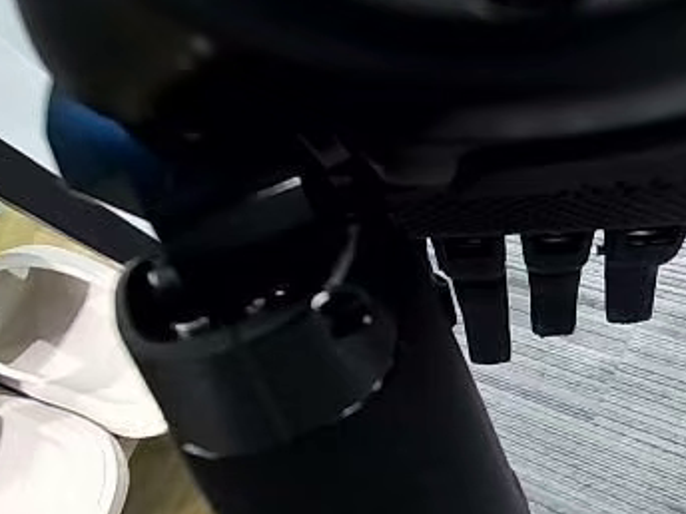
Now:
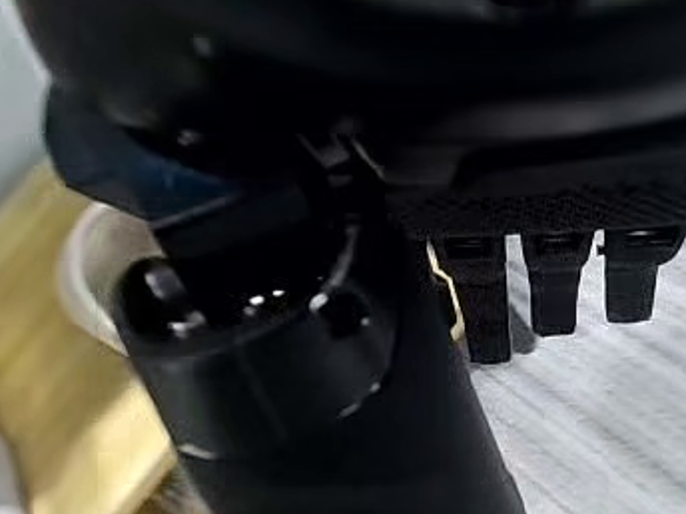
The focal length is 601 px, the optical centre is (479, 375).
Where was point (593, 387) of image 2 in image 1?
hidden
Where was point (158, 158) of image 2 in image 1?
on the gripper
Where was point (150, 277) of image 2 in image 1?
on the gripper
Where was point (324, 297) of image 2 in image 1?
on the gripper
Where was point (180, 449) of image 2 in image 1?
on the gripper
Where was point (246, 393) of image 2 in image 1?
on the gripper
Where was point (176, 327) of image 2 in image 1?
on the gripper
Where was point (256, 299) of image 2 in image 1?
on the gripper
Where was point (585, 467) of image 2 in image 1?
out of view
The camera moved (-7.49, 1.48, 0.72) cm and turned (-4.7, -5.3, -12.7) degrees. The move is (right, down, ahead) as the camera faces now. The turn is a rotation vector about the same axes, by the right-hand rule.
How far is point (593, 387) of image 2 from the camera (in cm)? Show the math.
Match in image 1: hidden, so can't triangulate
Depth by eye ~ 66.7 cm
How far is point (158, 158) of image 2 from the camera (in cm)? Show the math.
Match in image 1: it moves with the camera, so can't triangulate
Depth by eye ~ 5.7 cm
